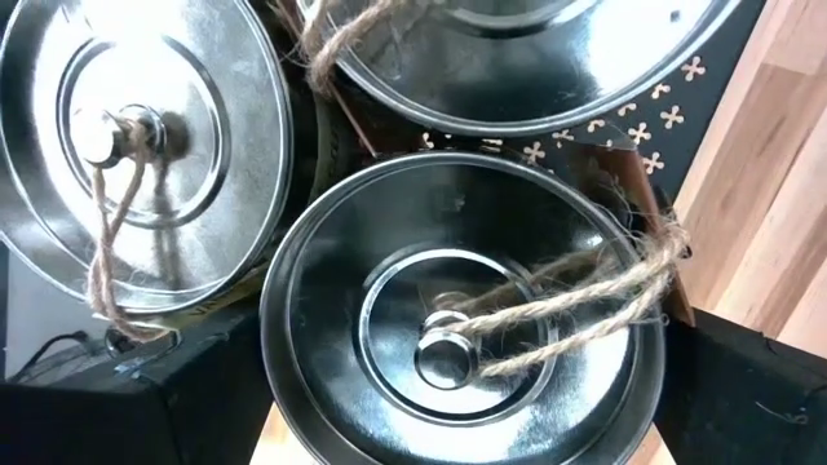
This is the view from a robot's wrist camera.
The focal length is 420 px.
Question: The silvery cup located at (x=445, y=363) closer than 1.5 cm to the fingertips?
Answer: no

